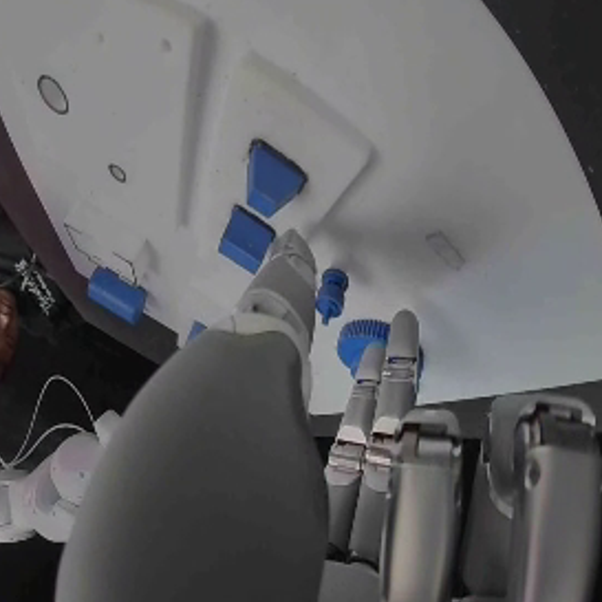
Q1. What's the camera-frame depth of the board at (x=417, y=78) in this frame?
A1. ~8 centimeters

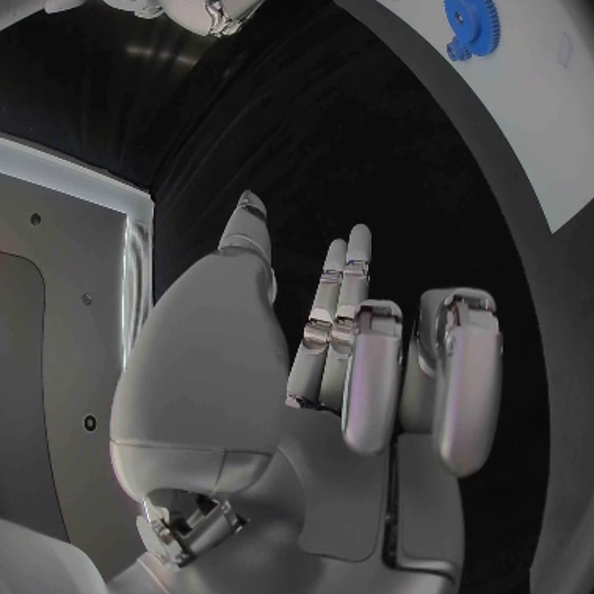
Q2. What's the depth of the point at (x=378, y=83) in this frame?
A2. ~46 centimeters

